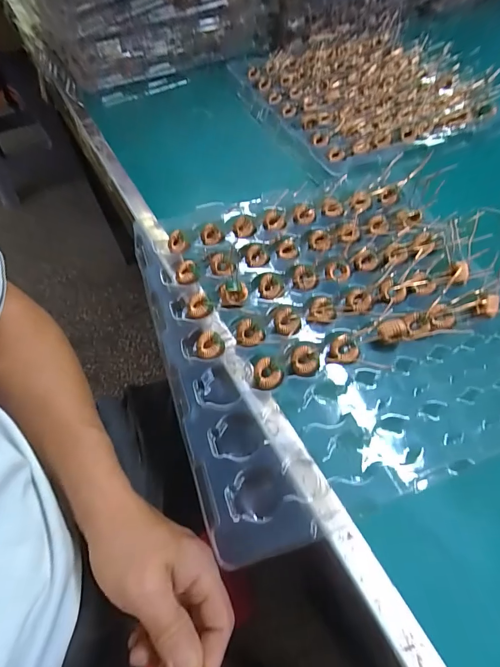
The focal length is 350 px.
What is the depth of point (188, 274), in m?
0.297
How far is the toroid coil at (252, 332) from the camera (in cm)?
27.1
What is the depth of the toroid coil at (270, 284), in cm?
29.7
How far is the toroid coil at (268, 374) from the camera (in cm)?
25.3
